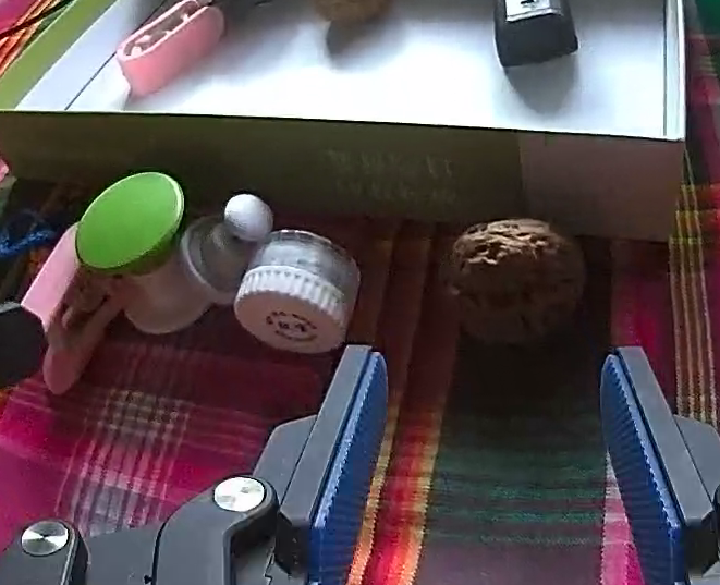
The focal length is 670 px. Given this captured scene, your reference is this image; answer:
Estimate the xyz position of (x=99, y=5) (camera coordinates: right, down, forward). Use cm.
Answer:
(-12.2, -12.1, 26.5)

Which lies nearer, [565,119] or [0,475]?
[0,475]

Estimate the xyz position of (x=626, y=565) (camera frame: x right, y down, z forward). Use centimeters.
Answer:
(4.9, 5.6, 11.7)

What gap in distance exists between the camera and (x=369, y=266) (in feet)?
0.582

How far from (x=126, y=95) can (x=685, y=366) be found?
0.229m

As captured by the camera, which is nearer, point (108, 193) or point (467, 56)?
point (108, 193)

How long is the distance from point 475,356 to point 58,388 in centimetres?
11.6

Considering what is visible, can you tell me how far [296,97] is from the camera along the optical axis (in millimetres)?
228

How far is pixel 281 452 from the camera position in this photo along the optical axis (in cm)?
9.6

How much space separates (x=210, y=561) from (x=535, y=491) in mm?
79

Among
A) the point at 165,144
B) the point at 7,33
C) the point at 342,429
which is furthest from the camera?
the point at 7,33

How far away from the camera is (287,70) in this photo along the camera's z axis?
240mm

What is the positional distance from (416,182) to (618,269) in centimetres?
5.5

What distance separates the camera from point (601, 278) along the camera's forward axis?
0.514ft

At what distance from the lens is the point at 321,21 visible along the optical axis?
25.5cm

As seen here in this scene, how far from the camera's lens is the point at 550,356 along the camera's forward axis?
0.149 metres

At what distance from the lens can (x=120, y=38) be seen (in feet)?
0.926
